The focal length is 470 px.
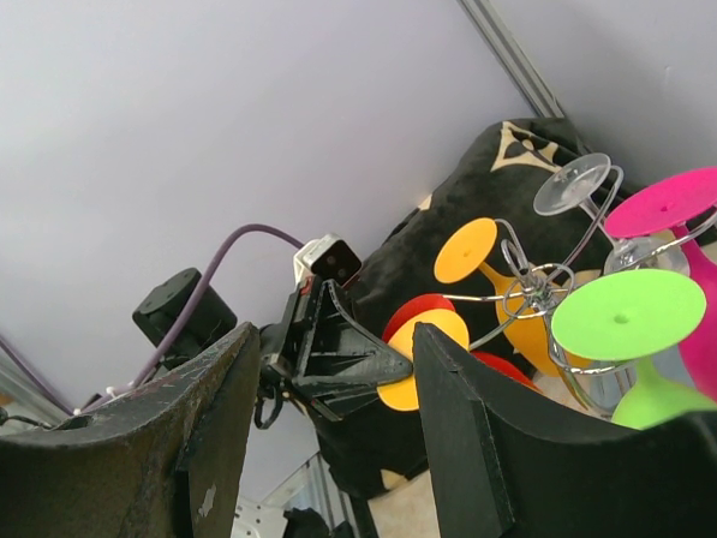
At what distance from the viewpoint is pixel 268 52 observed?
75.4cm

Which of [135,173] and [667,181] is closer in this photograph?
[667,181]

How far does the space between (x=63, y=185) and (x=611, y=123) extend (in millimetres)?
897

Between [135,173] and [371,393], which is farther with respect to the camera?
[135,173]

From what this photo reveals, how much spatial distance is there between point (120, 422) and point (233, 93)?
773 millimetres

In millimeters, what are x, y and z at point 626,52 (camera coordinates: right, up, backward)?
(364, 295, -637)

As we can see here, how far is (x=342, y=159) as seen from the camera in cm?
82.4

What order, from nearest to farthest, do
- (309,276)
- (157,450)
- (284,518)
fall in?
(157,450) → (309,276) → (284,518)

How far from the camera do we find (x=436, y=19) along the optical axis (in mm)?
793

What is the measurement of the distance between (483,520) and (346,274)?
0.366 meters

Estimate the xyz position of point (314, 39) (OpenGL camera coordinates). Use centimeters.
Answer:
(-7.3, 37.6, -76.2)

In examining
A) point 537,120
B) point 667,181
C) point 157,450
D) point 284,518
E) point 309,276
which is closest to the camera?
point 157,450

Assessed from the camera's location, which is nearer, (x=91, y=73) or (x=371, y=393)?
(x=371, y=393)

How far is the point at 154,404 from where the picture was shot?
0.269ft

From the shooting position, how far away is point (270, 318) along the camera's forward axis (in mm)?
876

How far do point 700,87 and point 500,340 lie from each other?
0.412m

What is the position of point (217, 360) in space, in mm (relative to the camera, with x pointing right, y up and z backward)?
(-32, -21, -106)

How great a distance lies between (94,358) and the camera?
82.7 centimetres

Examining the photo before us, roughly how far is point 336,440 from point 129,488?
74.4 cm

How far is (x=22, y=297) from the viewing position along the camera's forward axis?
0.776 m

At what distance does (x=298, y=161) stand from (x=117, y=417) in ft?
2.518

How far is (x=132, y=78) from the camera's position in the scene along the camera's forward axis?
72.4cm

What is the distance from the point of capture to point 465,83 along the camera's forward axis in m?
0.832
